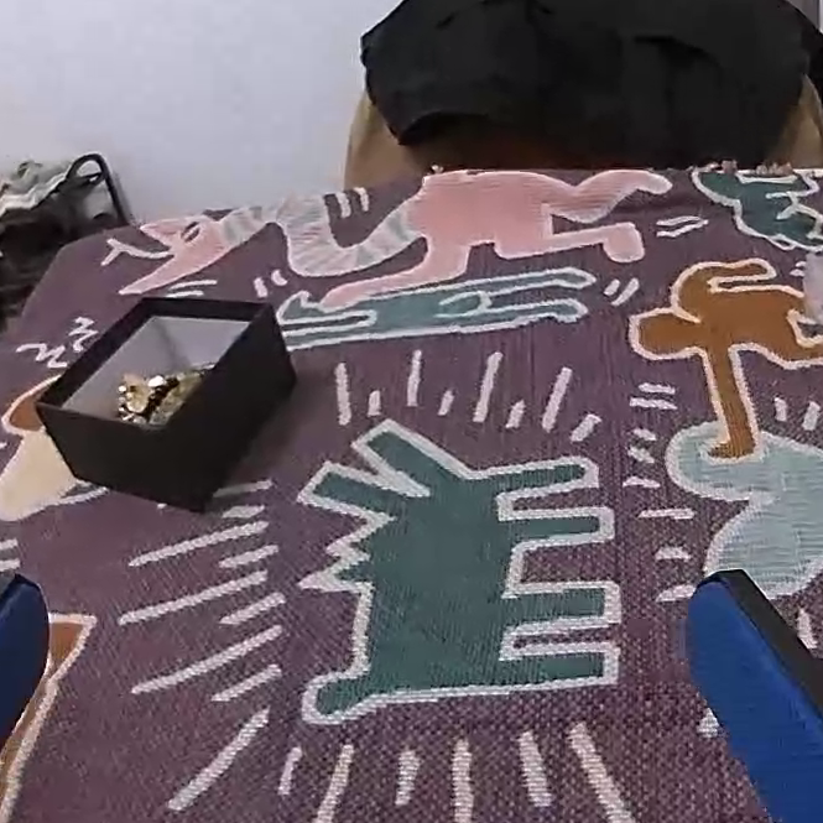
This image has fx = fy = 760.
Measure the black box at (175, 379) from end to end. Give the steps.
Actual size ~ 13.7 cm
Endpoints: (98, 485), (232, 302)
Size in the image = sqrt((232 - 98)**2 + (485 - 302)**2) = 227 px
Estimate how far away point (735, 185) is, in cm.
54.1
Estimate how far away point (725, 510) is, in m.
0.32
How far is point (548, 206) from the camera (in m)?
0.58
